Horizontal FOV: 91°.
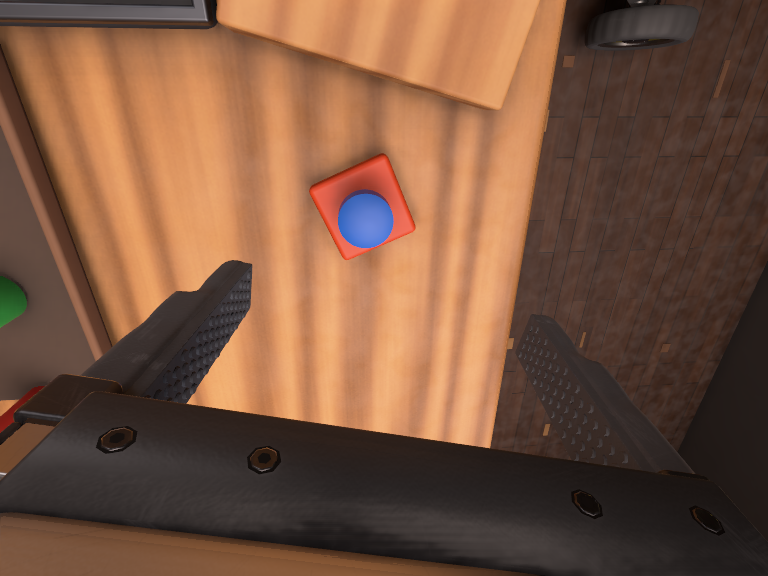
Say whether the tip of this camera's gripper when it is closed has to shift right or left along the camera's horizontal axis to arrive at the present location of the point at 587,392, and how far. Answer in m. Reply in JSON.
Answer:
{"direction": "right", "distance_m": 0.057}

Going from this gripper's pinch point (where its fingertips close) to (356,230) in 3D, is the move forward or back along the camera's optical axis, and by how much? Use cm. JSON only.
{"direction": "forward", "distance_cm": 9.0}

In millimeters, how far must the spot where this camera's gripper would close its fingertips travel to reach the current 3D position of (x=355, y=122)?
161

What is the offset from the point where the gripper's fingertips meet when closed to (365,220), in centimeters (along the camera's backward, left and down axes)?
(-8.8, 1.5, -5.2)

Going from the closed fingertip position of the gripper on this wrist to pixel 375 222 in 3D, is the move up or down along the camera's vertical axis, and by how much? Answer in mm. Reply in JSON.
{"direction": "up", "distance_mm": 51}

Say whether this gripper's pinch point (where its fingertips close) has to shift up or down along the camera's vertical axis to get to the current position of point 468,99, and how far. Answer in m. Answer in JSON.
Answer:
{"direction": "up", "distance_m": 0.123}

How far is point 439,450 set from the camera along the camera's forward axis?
63 mm

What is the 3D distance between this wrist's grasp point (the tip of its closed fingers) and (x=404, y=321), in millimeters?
177

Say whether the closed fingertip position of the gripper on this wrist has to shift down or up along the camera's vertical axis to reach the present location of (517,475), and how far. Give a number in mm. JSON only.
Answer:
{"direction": "down", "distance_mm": 22}

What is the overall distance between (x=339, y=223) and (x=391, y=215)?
34 mm

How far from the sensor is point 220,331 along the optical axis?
120mm

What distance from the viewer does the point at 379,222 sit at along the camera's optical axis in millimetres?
242

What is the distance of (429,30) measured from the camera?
21.1 cm

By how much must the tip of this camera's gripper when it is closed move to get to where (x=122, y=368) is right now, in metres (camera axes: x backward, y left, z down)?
(0.070, 0.060, 0.008)

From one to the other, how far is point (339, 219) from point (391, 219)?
33mm

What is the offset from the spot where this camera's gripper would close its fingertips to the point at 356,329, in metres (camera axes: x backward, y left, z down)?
(-0.174, 0.027, 0.027)

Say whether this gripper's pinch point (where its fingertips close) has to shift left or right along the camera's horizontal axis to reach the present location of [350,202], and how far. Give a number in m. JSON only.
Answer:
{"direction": "left", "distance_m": 0.024}

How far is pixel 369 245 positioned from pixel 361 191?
35mm

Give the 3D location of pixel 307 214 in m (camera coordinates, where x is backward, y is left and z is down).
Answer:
(-0.280, 0.057, -0.055)

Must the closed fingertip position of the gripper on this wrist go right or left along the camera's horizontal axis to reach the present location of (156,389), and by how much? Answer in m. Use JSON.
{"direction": "left", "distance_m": 0.053}
